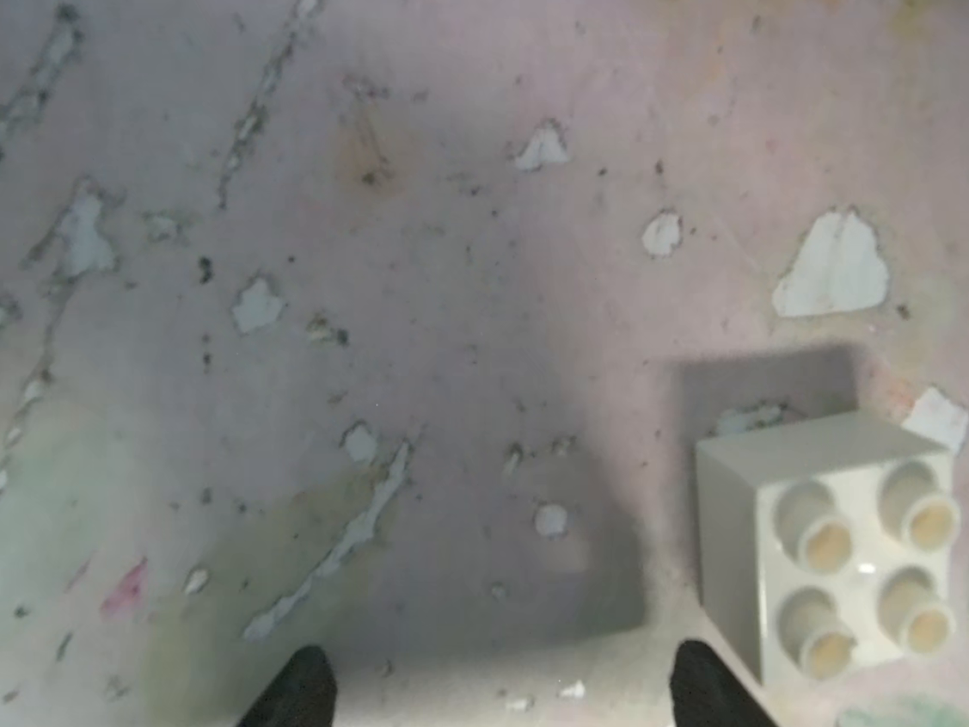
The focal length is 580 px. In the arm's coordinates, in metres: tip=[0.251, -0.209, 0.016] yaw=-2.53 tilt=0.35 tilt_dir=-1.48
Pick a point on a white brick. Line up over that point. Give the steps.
White brick: at (830, 558)
Where the gripper would land: (497, 632)
Error right in the image ~ 0.045 m
Error up in the image ~ 0.020 m
Image right, in the arm's axes = (cos(yaw), sin(yaw)) = (cos(-2.53), sin(-2.53)) = (-0.819, -0.574)
Image up, in the arm's axes = (-sin(yaw), cos(yaw)) = (0.574, -0.819)
Move = error right * image right + error up * image up = 0.045 * (-0.819, -0.574) + 0.020 * (0.574, -0.819) = (-0.025, -0.042) m
Target = tip + move = (0.251, -0.209) + (-0.025, -0.042) = (0.226, -0.251) m
Length of the move = sqrt((-0.025)**2 + (-0.042)**2) = 0.049 m
Already lined up (within 0.02 m)? 0.049 >= 0.02, so no
